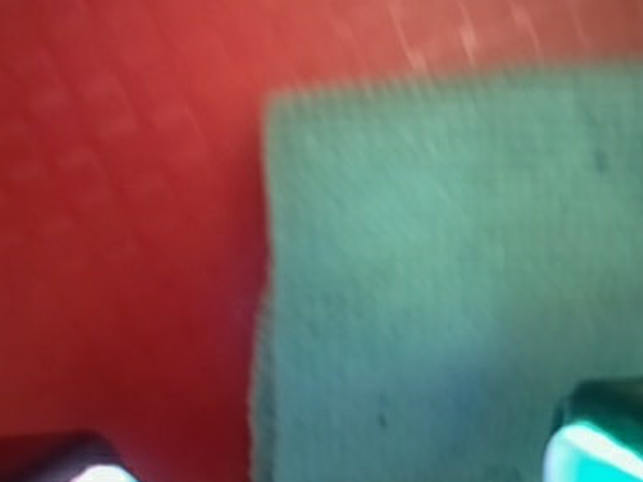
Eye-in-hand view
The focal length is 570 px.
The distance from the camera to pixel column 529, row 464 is 4 inches.
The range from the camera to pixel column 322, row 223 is 4 inches.
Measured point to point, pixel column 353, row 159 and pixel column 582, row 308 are 2 inches apart.
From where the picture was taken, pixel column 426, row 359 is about 4 inches away.
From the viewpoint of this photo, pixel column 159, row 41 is 3 inches away.
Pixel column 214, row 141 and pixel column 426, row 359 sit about 2 inches from each other.
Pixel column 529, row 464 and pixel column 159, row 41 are 4 inches apart.
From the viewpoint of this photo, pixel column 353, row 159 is 4 inches away.
